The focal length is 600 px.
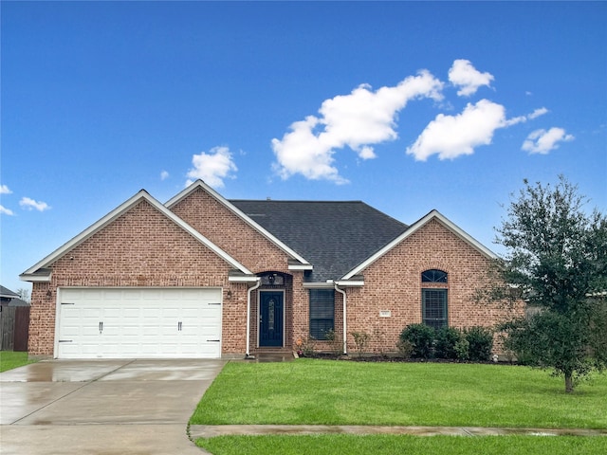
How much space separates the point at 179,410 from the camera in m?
10.2

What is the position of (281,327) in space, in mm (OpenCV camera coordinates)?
(-858, 3853, 22969)

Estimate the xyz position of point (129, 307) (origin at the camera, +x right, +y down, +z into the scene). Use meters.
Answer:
(-5.63, 2.59, 19.30)

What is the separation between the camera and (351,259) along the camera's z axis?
917 inches

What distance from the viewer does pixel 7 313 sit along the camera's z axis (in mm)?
24109

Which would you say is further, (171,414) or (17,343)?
(17,343)

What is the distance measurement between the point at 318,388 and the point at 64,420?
529 cm

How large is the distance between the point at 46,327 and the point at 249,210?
10.5 meters

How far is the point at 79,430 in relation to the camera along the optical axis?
867 centimetres

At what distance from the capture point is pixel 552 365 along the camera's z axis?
42.2ft

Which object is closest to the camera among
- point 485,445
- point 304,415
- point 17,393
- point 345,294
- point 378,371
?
point 485,445

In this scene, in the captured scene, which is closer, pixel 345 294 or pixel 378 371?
pixel 378 371

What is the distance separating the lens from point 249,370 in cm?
1591

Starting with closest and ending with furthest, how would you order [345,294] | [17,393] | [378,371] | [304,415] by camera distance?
[304,415]
[17,393]
[378,371]
[345,294]

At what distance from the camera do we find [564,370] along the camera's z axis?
42.1 ft

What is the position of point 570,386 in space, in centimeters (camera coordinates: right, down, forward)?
(583, 347, 1302)

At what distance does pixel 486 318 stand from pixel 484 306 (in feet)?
1.51

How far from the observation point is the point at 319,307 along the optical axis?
2178cm

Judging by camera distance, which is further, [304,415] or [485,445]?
[304,415]

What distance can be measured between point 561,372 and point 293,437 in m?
7.85

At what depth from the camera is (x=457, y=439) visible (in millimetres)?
8172

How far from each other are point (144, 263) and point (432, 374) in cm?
967

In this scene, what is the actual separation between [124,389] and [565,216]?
1022cm
